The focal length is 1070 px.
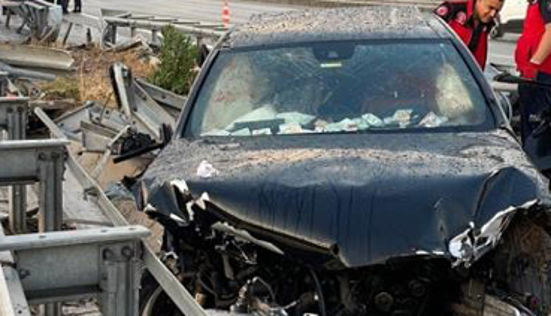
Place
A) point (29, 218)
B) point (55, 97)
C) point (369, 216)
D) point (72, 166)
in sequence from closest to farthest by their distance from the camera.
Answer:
point (369, 216) < point (72, 166) < point (29, 218) < point (55, 97)

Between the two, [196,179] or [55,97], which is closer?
[196,179]

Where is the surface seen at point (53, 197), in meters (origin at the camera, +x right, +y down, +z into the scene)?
(-1.15, 0.21, 5.47)

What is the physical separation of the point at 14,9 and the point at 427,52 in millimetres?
20537

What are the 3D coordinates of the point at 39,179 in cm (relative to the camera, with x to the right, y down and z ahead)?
(-121, 11, 543)

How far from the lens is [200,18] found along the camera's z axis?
3415 cm

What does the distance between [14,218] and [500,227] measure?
3414 millimetres

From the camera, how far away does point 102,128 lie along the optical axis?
841 cm

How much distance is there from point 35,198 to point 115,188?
2386 mm

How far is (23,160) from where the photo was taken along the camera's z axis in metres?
5.43

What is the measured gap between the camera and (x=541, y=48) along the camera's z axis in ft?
25.3

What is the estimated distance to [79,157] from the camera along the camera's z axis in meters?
9.01

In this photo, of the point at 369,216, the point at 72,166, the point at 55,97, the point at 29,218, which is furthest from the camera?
the point at 55,97

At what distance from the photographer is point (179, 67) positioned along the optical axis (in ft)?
42.4

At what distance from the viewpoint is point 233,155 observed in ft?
15.9

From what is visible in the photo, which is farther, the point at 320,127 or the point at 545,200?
the point at 320,127

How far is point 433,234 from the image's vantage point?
3978 mm

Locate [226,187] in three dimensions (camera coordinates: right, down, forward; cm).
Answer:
(-20, 12, 430)

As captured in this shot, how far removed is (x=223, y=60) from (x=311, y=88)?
0.65 m

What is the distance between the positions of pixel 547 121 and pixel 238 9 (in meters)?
35.9

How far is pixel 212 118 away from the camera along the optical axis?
5.60 metres

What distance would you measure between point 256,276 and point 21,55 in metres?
10.2

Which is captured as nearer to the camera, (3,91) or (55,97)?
(3,91)
